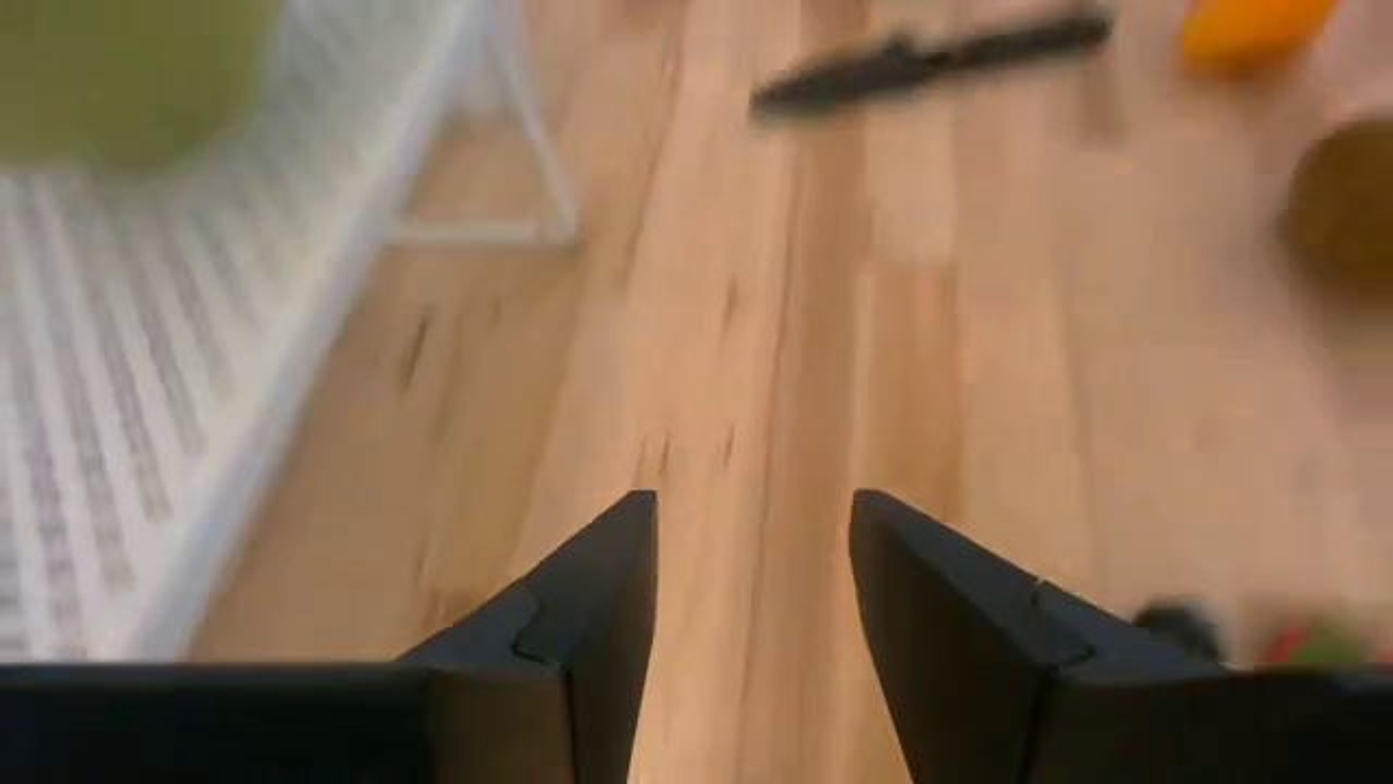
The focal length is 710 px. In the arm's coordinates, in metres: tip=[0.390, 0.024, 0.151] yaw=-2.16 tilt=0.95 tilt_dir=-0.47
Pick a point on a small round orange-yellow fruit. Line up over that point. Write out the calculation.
Small round orange-yellow fruit: at (1246, 33)
Going straight down, the gripper lands at: (811, 712)
Offset right in the picture ≈ 0.243 m
Offset up in the picture ≈ 0.298 m
Picture right, in the arm's axes = (cos(yaw), sin(yaw)) = (cos(-2.16), sin(-2.16)) = (-0.556, -0.831)
Picture up, in the arm's axes = (-sin(yaw), cos(yaw)) = (0.831, -0.556)
Move = offset right · picture right + offset up · picture up = 0.243 · (-0.556, -0.831) + 0.298 · (0.831, -0.556) = (0.113, -0.368) m
New position = tip + move = (0.390, 0.024) + (0.113, -0.368) = (0.503, -0.344) m
Length of the move = √(0.113² + (-0.368)²) = 0.385 m
Lined up to begin with (within 0.02 m)? 0.385 ≥ 0.02, so no
